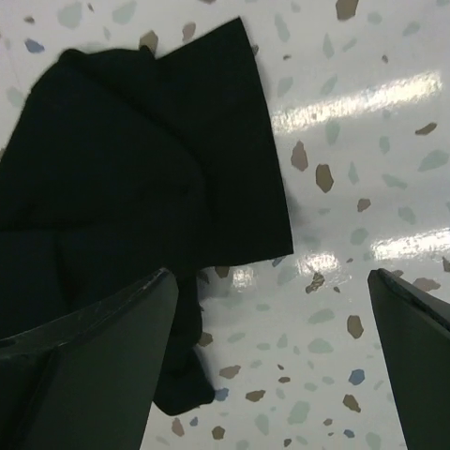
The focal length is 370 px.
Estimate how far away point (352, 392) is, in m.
0.305
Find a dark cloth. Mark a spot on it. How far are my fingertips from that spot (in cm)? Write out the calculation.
Where the fingertips would meet: pixel (271, 275), depth ≈ 14.9 cm
Dark cloth: pixel (139, 168), depth ≈ 27.4 cm
Forward = object depth - fingertip depth = 27.4 - 14.9 = 12.5 cm
Right of the fingertips ≈ -10.0 cm
Down from the fingertips ≈ -6.4 cm
Distance = √(forward² + right² + down²) = √(12.5² + (-10.0)² + (-6.4)²) = 17.2 cm
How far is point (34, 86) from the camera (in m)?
0.256
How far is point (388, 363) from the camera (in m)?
0.130
